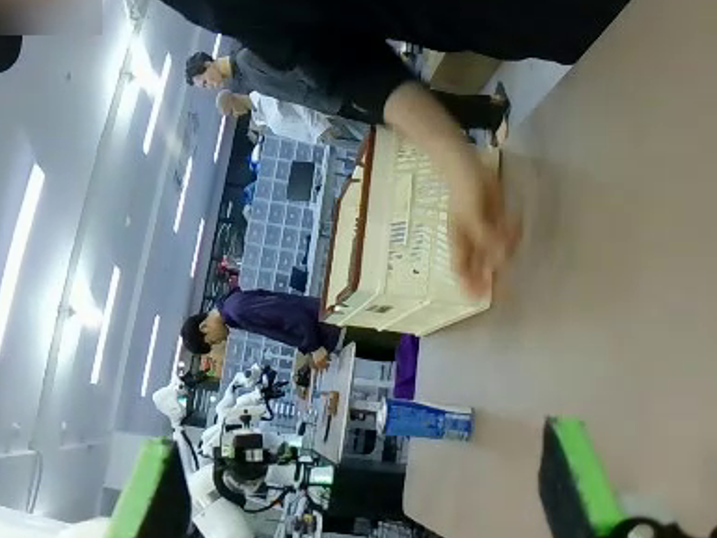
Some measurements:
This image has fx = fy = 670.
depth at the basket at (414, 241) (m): 0.940
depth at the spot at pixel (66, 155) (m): 3.435
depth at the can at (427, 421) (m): 0.951
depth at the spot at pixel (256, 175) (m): 5.602
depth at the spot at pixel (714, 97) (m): 0.476
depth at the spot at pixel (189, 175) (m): 5.603
